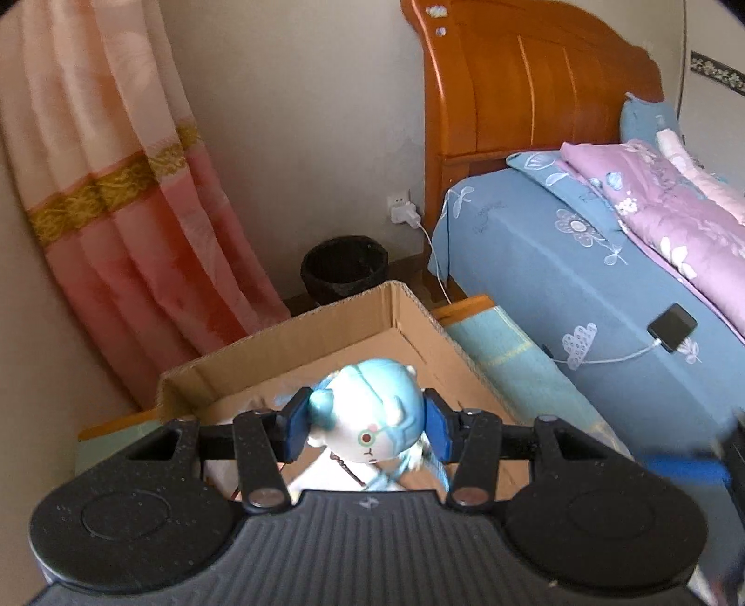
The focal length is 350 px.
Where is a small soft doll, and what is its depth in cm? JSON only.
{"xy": [373, 415], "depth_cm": 12.5}
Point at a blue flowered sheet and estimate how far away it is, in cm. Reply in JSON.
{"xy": [582, 280], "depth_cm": 60.2}
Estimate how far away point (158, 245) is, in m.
0.471
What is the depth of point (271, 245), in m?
1.000
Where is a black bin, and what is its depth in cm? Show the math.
Position in the image: (345, 271)
Edges: (301, 281), (387, 251)
Size in the image = √((387 - 301)² + (281 - 251)²) = 91 px
Real size ≈ 26.7 cm
Depth = focal length · real size / size in the image = 350 · 26.7 / 91 = 102.7 cm
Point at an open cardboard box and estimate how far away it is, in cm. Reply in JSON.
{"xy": [298, 336], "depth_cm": 32.5}
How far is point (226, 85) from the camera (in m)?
0.663
